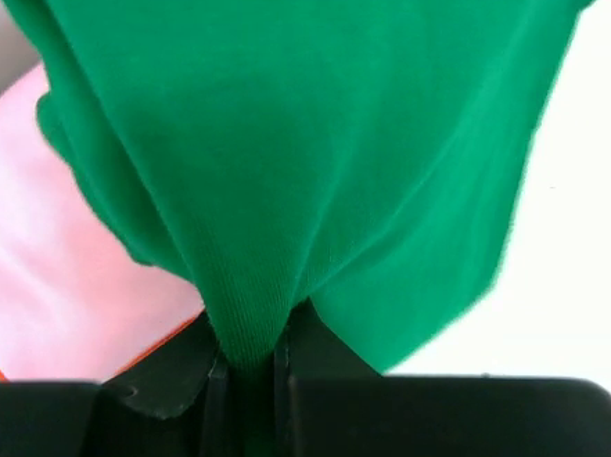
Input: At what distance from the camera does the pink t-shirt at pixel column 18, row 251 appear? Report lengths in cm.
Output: 35.5 cm
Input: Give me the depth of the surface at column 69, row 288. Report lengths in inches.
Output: 13.7 in
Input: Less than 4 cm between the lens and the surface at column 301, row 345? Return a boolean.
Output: false
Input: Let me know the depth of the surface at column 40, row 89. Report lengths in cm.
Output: 34.5 cm
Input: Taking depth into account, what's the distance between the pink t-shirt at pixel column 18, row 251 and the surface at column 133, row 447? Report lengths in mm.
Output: 355 mm
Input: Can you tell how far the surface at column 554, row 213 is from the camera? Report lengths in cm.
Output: 32.7 cm
